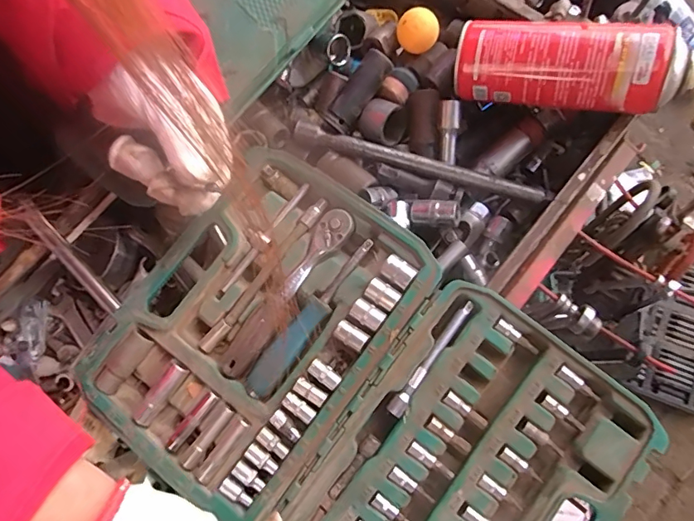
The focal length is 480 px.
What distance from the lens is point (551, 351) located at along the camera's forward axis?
1.163 ft

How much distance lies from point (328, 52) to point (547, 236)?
0.876ft

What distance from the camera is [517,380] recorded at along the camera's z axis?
363 millimetres

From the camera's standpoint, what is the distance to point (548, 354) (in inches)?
13.95

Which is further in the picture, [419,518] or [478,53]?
[478,53]

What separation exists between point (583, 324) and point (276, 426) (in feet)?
0.871

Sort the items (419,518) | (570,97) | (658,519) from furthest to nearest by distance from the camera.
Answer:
1. (658,519)
2. (570,97)
3. (419,518)

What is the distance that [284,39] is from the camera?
0.422 m

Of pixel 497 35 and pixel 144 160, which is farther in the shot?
pixel 497 35

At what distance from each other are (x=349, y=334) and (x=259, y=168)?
0.518 feet

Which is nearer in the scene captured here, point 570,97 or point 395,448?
point 395,448

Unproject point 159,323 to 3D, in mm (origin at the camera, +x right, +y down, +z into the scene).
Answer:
(-149, 50, 382)

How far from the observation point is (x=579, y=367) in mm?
352

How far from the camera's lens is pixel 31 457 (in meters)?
0.232

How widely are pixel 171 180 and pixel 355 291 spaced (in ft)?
0.515

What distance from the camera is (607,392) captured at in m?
0.354

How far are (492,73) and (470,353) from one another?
9.09 inches

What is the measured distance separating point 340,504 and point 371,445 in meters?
0.047

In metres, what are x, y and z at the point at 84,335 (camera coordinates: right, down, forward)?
(-0.252, 0.072, 0.461)

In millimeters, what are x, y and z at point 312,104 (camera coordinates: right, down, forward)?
(-36, -159, 490)

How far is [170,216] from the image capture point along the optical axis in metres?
0.445

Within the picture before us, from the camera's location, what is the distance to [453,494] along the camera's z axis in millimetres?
339

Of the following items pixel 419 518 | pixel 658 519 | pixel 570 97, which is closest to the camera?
pixel 419 518
